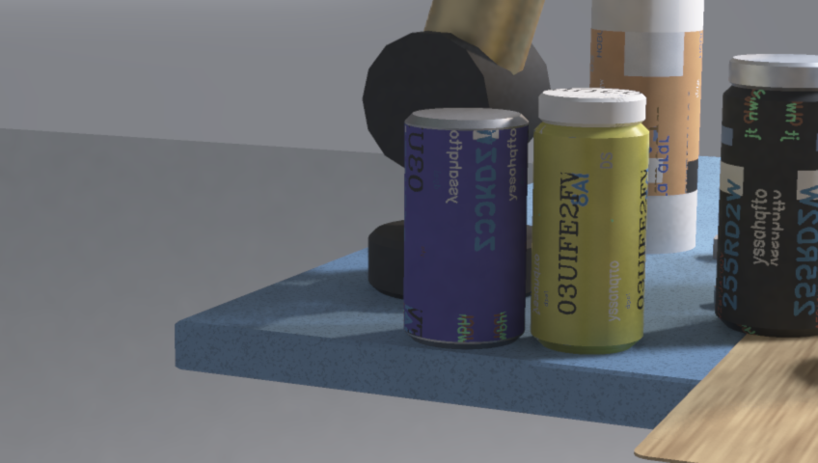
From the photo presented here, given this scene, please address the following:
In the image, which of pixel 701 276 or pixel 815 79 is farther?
pixel 701 276

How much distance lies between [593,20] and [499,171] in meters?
0.315

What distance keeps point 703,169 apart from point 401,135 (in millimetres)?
619

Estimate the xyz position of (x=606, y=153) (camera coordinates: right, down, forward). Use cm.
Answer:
(10.1, -4.0, 89.7)

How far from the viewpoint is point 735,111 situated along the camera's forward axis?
37.21 inches

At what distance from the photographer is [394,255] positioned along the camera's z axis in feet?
3.431

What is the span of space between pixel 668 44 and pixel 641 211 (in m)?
0.284

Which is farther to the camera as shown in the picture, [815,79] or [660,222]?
[660,222]

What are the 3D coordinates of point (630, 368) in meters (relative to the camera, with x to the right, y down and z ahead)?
(0.112, 0.070, 0.893)

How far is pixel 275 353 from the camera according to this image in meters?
0.969

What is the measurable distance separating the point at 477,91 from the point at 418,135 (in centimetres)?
10.3

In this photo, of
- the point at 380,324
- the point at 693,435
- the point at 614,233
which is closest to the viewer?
the point at 693,435

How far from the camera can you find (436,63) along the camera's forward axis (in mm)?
1021

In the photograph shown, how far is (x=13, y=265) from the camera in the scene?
417.0 cm

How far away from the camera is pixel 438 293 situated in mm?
925

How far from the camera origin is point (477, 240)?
917 mm

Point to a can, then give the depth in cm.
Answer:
(465, 227), 91.5 cm

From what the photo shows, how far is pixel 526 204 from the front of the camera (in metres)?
0.938
